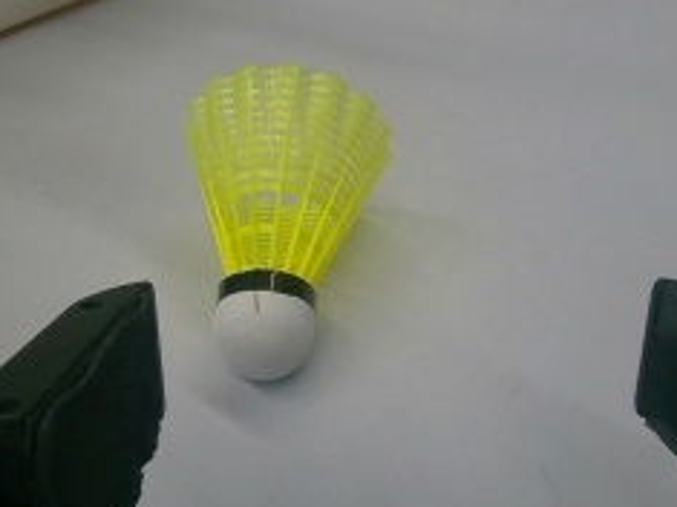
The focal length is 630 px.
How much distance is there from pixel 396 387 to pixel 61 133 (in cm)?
19.8

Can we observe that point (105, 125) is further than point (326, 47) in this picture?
No

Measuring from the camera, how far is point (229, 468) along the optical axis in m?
0.15

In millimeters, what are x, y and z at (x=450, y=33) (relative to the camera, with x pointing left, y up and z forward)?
(-59, 116, 332)

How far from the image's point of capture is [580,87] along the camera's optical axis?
28.0 cm

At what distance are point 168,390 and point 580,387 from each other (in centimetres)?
10.9

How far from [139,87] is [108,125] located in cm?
3.5

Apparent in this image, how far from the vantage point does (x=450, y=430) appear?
0.15 m

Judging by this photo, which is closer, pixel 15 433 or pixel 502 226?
pixel 15 433

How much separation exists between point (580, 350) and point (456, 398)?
3.9 cm

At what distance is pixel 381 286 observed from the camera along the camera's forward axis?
0.19 m

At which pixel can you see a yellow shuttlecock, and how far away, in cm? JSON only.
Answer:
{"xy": [283, 243], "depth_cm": 16.7}

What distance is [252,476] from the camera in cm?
14.9

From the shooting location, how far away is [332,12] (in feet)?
1.20

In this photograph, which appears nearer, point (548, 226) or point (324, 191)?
point (324, 191)

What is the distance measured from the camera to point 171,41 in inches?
13.73

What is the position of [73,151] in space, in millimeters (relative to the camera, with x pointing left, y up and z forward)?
(111, 43, 267)

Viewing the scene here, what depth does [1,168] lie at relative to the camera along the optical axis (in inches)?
10.27
